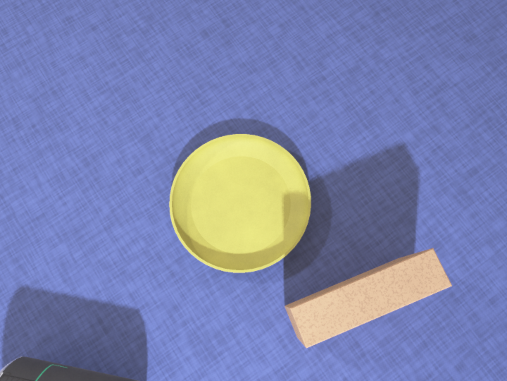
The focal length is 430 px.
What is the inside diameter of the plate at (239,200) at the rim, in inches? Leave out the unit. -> 5.1
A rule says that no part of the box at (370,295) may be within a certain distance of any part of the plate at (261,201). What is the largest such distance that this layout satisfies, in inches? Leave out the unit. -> 1.5
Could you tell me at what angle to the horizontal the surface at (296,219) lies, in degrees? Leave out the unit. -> 26
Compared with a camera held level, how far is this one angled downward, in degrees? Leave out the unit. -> 76
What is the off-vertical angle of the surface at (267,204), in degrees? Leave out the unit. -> 90
